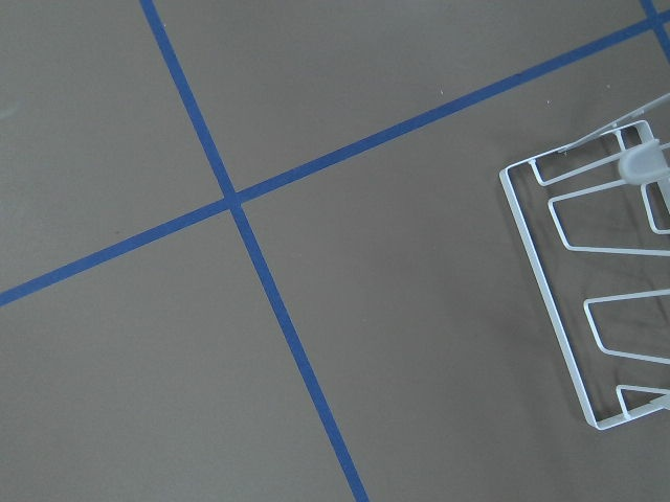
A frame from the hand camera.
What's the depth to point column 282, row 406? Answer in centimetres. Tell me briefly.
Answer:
Around 40.4 centimetres.
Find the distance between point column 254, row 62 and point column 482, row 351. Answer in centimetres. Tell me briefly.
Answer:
31.2 centimetres
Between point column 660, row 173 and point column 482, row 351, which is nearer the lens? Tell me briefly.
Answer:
Should be point column 660, row 173.
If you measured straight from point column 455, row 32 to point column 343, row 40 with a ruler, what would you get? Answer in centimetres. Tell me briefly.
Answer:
Just about 9.7 centimetres.
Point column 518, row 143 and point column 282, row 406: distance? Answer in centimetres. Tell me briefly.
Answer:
roughly 30.0 centimetres
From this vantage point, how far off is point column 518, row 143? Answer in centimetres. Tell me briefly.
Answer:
I'd estimate 41.8 centimetres.
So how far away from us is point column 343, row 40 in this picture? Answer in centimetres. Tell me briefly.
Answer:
It's about 41.6 centimetres away.
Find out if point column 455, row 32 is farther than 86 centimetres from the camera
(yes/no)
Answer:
no
